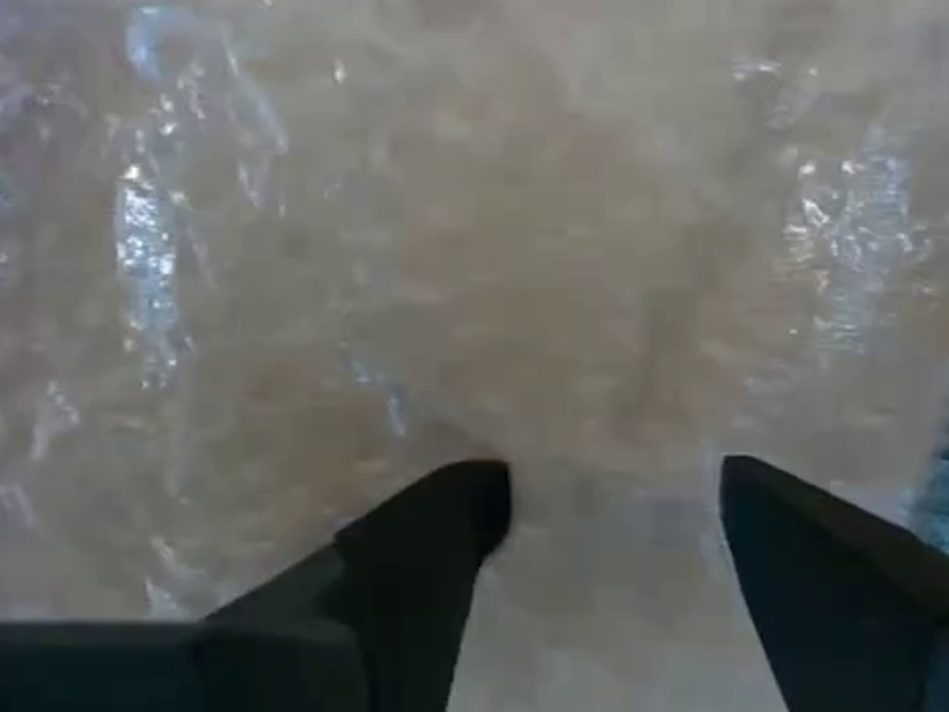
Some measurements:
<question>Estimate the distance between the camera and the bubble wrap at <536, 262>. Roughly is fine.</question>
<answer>4 inches</answer>
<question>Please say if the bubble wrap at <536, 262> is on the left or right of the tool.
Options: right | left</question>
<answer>left</answer>
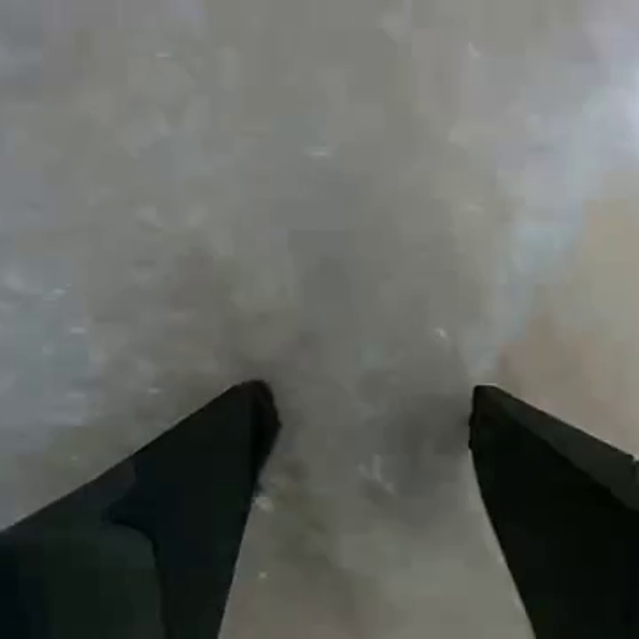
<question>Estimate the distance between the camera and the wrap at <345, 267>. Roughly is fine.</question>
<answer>4 inches</answer>
